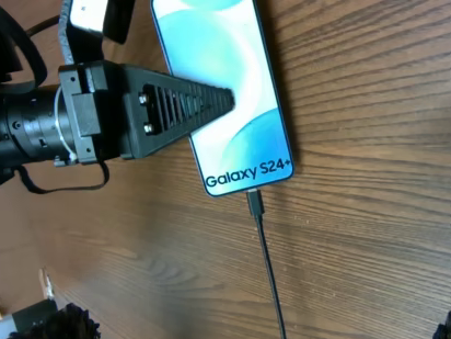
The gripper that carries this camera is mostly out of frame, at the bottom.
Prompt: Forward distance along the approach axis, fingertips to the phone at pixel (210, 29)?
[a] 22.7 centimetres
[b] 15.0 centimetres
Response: a

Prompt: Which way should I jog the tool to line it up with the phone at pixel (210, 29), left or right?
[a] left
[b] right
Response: a

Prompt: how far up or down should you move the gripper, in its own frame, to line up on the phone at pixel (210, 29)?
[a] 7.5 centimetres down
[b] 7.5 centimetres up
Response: b

